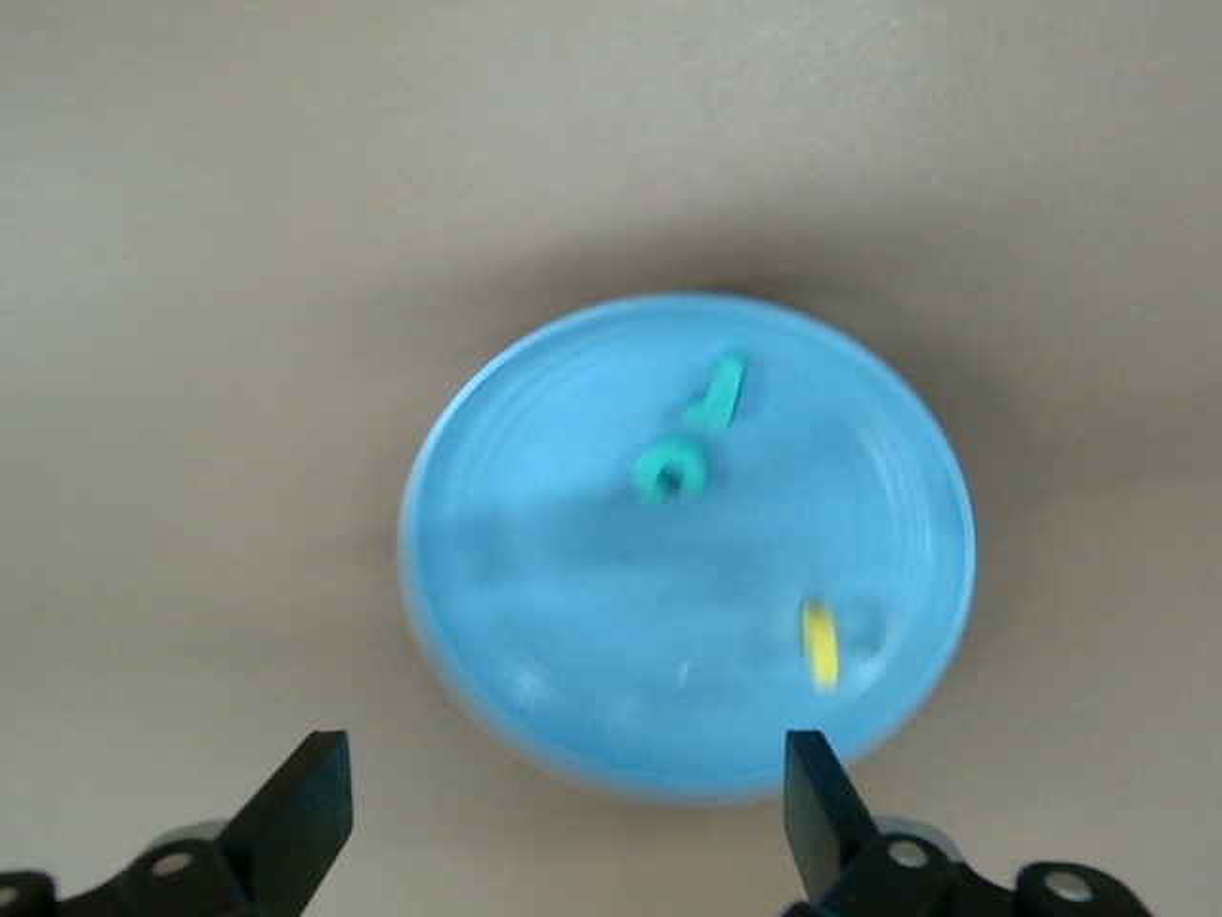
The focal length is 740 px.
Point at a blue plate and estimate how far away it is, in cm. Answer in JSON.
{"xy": [552, 614], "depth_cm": 29.1}
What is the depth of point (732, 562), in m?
0.276
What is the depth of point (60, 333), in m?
0.272
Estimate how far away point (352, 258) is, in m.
0.251
